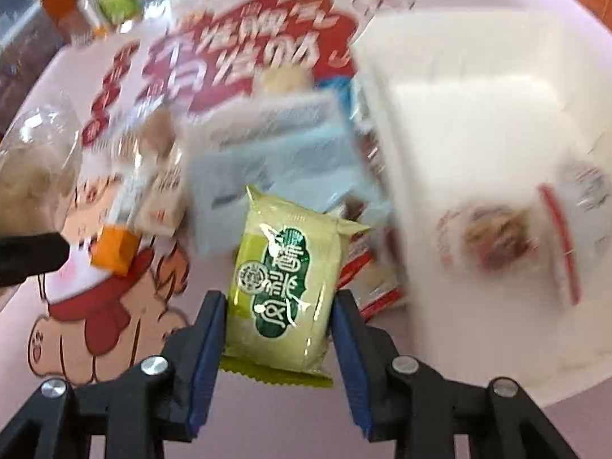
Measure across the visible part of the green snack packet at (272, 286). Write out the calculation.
Real size ~ 3.4 cm
Endpoints: (232, 276), (333, 303)
Size in the image = sqrt((333 - 232)**2 + (303 - 276)**2) = 105 px
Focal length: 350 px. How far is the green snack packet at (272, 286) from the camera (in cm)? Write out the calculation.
Distance from the camera = focal length * real size / size in the image = 350 * 3.4 / 105 = 11.3 cm
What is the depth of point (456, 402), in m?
0.064
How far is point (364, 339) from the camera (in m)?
0.087
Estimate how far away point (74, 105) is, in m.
0.496
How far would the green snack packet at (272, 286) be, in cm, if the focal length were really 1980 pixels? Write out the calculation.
Distance from the camera = focal length * real size / size in the image = 1980 * 3.4 / 105 = 64.1 cm
